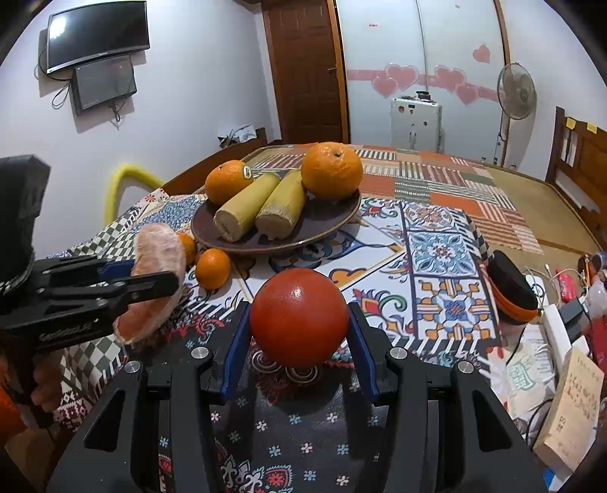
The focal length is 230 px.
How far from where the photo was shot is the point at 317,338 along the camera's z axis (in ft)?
0.300

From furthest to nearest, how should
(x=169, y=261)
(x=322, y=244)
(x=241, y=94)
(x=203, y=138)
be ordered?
1. (x=241, y=94)
2. (x=203, y=138)
3. (x=322, y=244)
4. (x=169, y=261)

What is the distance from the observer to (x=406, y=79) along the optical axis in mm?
1371

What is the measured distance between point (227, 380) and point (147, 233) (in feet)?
0.483

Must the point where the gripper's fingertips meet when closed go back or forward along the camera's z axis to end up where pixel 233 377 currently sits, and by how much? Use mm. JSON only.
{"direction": "back", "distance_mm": 55}

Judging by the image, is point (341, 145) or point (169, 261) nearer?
point (169, 261)

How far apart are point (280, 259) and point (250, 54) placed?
2785mm

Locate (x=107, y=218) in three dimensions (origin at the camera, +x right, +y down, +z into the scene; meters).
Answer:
(-1.068, -0.190, 1.000)

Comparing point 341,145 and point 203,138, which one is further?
point 203,138

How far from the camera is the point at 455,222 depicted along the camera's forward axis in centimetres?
22.6

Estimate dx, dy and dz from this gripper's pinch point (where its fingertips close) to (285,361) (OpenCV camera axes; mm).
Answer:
(-6, 12, -33)

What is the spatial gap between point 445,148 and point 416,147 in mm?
482

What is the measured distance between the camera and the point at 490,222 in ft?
1.707

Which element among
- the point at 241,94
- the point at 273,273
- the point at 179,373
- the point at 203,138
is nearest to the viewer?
the point at 179,373

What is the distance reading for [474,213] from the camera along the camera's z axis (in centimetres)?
55.9

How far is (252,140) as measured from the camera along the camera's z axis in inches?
49.13

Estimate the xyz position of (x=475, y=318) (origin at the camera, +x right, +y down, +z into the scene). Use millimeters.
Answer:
(132, 50, 132)

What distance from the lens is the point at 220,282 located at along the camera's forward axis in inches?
7.15

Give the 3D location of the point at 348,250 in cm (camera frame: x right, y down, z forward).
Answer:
(4.8, -0.1, 21.3)

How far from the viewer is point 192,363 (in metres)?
0.069

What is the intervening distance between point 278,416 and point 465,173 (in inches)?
44.44

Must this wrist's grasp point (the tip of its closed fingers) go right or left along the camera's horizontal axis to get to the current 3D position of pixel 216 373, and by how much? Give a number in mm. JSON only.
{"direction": "left", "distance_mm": 28}

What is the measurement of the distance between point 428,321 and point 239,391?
0.132m

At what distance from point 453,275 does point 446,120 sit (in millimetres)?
2026

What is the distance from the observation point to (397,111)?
1.326 m

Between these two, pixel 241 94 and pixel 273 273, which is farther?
pixel 241 94

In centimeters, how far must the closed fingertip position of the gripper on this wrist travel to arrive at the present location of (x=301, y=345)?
3.8
